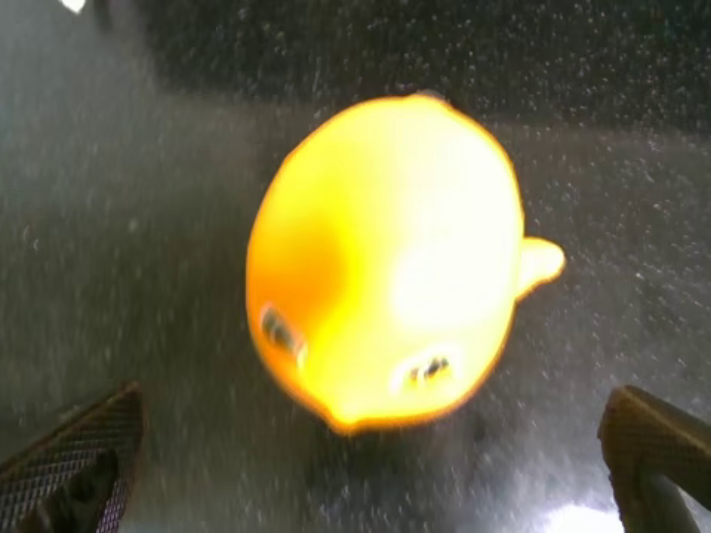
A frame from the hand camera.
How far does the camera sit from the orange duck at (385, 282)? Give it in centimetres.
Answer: Its depth is about 8.1 centimetres.
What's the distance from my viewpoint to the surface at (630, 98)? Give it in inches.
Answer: I'd estimate 9.5 inches.
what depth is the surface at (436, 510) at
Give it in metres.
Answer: It's roughly 0.195 metres from the lens.
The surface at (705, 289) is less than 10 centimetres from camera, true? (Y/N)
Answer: N.
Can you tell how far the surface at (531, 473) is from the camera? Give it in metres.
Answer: About 0.195 metres from the camera.
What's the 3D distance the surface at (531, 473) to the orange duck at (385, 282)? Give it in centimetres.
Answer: Roughly 15.5 centimetres in a straight line.
